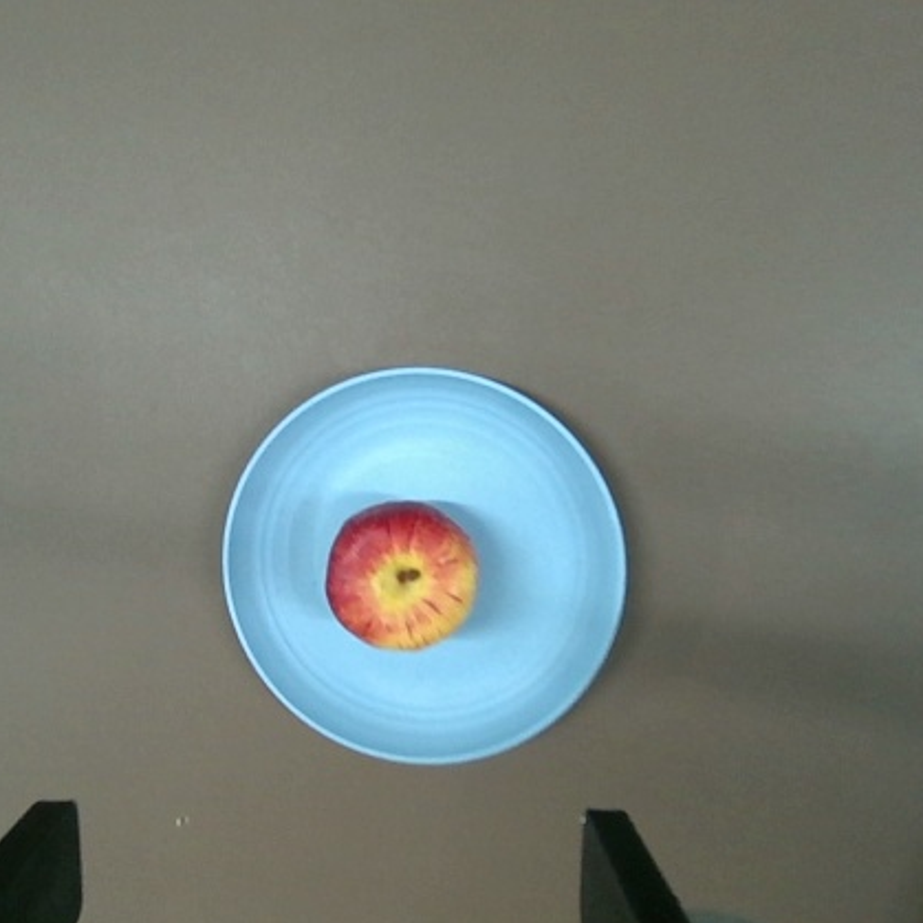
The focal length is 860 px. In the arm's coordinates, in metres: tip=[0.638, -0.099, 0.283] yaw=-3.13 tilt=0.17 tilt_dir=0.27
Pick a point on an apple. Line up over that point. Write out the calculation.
Apple: pixel (402, 576)
Where the gripper would land: (442, 610)
Error right in the picture: about -0.018 m
Error up in the picture: about 0.016 m
Picture right, in the arm's axes = (cos(yaw), sin(yaw)) = (cos(-3.13), sin(-3.13)) = (-1.000, -0.012)
Picture up, in the arm's axes = (-sin(yaw), cos(yaw)) = (0.012, -1.000)
Move = error right * picture right + error up * picture up = -0.018 * (-1.000, -0.012) + 0.016 * (0.012, -1.000) = (0.018, -0.016) m
Target = tip + move = (0.638, -0.099) + (0.018, -0.016) = (0.656, -0.115) m
Distance to move = sqrt(0.018^2 + (-0.016)^2) = 0.024 m
Lined up before moving (within 0.02 m)? 0.024 >= 0.02, so no
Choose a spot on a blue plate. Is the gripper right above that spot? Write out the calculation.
Blue plate: pixel (450, 439)
Where the gripper would land: (442, 610)
Error right in the picture: about 0.000 m
Error up in the picture: about 0.075 m
Picture right, in the arm's axes = (cos(yaw), sin(yaw)) = (cos(-3.13), sin(-3.13)) = (-1.000, -0.012)
Picture up, in the arm's axes = (-sin(yaw), cos(yaw)) = (0.012, -1.000)
Move = error right * picture right + error up * picture up = 0.000 * (-1.000, -0.012) + 0.075 * (0.012, -1.000) = (0.001, -0.075) m
Target = tip + move = (0.638, -0.099) + (0.001, -0.075) = (0.639, -0.174) m
Distance to move = sqrt(0.001^2 + (-0.075)^2) = 0.075 m
Lined up (within 0.02 m)? 0.075 >= 0.02, so no
